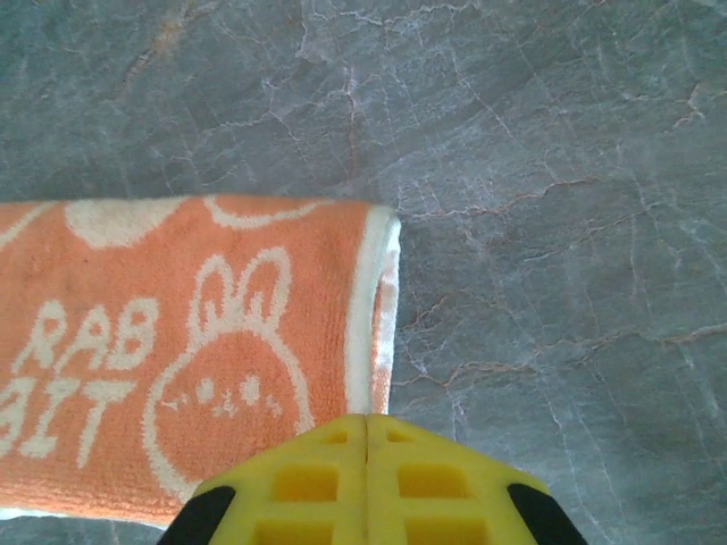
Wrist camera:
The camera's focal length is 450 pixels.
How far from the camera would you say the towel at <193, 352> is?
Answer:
132 millimeters
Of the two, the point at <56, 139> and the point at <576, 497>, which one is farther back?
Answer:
the point at <56, 139>
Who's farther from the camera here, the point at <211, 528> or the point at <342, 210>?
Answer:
the point at <342, 210>
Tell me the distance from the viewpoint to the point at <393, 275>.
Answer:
148 millimeters
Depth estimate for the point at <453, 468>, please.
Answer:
70 millimeters
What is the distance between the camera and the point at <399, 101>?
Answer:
156 millimeters
